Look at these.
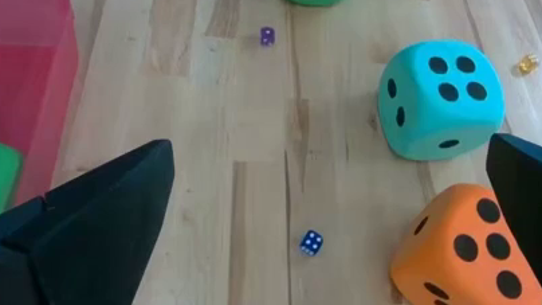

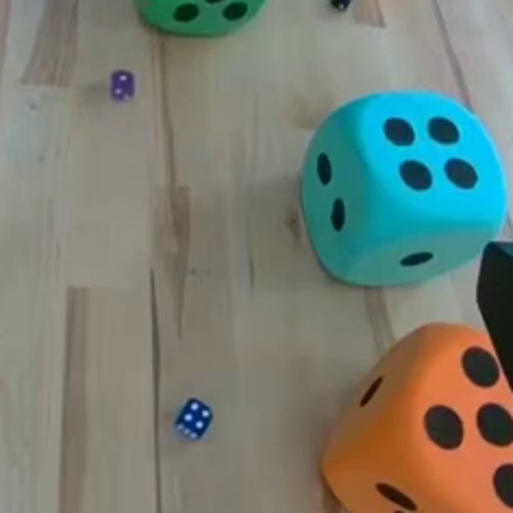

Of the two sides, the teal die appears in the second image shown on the right.
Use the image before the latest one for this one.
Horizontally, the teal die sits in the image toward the right.
